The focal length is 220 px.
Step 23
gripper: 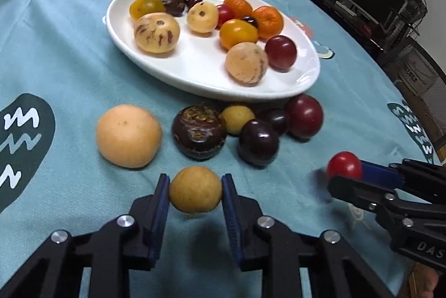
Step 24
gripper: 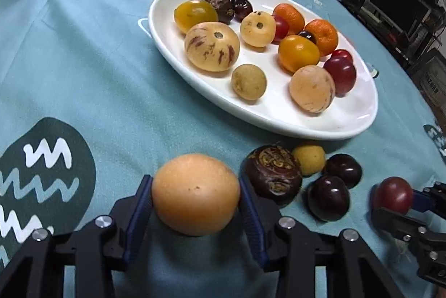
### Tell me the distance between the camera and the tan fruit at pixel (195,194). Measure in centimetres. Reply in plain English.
The tan fruit at pixel (195,194) sits about 10 cm away.

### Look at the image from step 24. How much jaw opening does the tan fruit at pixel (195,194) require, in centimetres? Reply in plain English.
4 cm wide.

